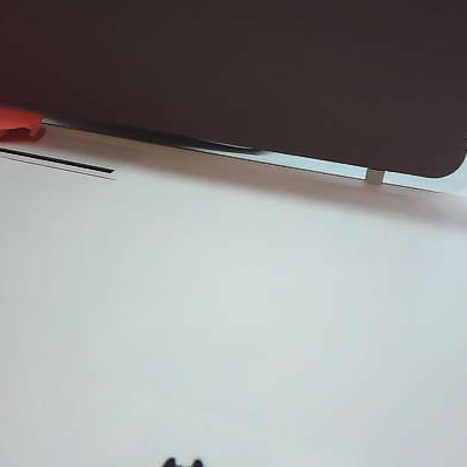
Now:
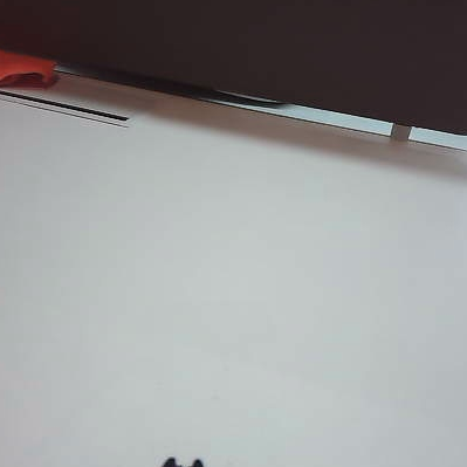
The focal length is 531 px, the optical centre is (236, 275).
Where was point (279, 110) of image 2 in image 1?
[259, 157]
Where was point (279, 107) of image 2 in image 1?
[258, 153]
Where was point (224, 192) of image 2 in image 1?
[206, 242]
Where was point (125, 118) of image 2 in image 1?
[111, 170]
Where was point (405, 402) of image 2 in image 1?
[380, 450]
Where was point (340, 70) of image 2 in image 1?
[314, 120]
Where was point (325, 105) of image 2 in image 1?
[303, 152]
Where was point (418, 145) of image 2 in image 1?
[392, 188]
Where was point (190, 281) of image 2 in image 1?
[174, 335]
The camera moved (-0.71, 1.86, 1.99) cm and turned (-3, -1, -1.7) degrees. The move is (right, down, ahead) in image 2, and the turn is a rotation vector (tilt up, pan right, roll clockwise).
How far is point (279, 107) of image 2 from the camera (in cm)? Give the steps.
Match in image 1: (258, 153)
Lens distortion: small
Corrected for the turn = (258, 153) rotated by (3, 1, 1.7) degrees = (272, 124)
Parallax in y = 124 - 107 = 17 px
Pixels from centre = 124 - 275 = -151 px
Depth = (focal length * move down - pixels from centre * move ahead) / parallax = (531 * 1.86 - (-151) * 1.99) / 17 = (987.66 - (-300.49)) / 17 = 1288.15 / 17 = 75.8 cm
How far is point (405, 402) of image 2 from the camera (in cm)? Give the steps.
Match in image 1: (380, 450)
Lens distortion: small
Corrected for the turn = (380, 450) rotated by (3, 1, 1.7) degrees = (383, 425)
Parallax in y = 425 - 402 = 23 px
Pixels from centre = 425 - 275 = 150 px
Depth = (focal length * move down - pixels from centre * move ahead) / parallax = (531 * 1.86 - 150 * 1.99) / 23 = (987.66 - 298.5) / 23 = 689.16 / 23 = 30.0 cm
